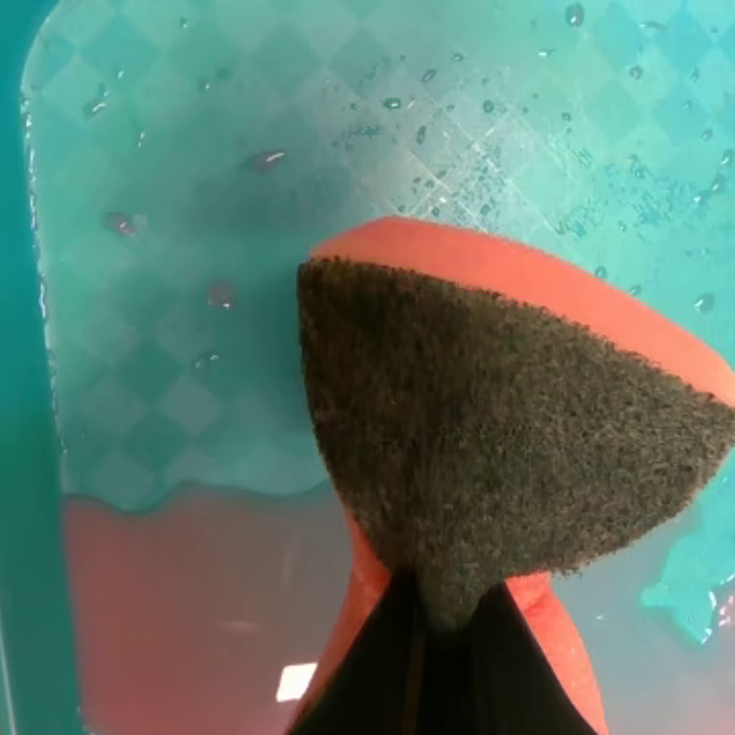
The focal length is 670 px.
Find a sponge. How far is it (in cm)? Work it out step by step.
Pixel: (529, 417)
Edges: (329, 470), (715, 470)
Size in pixels = 715 - 329 = 386 px
True size ≈ 4.8 cm
Depth = focal length · true size / size in pixels = 670 · 4.8 / 386 = 8.3 cm
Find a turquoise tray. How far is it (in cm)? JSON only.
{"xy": [166, 135], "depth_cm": 15.1}
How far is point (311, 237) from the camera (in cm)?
16.1
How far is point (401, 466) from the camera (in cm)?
7.9
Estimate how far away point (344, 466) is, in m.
0.083
